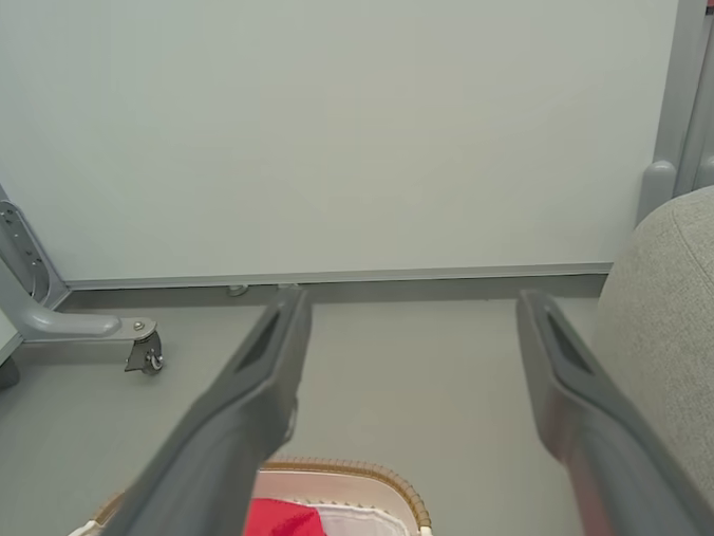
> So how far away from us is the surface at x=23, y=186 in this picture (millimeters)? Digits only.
863
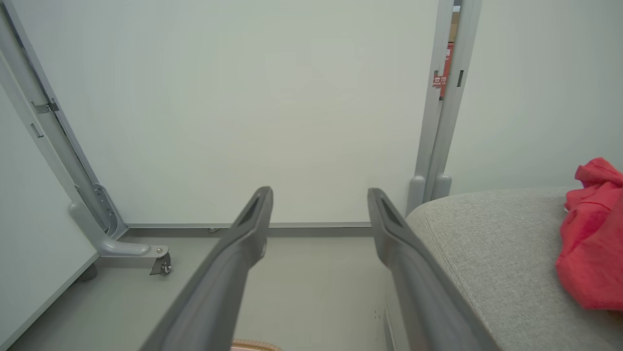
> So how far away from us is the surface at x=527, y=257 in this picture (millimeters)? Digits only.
250
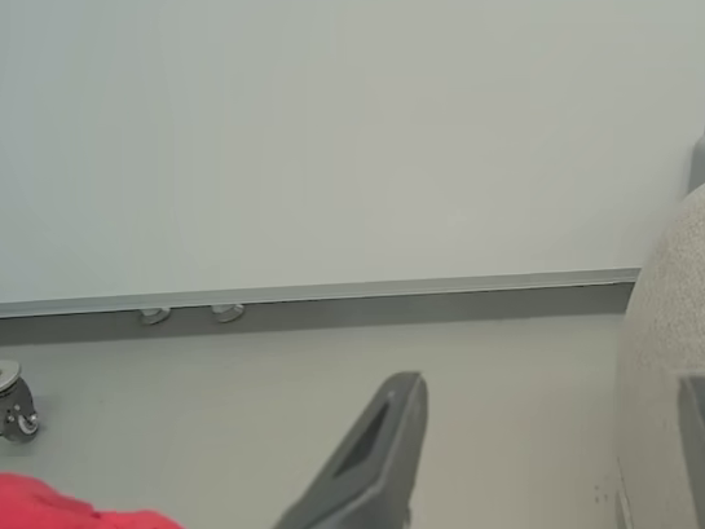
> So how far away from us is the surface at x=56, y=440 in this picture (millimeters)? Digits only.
783
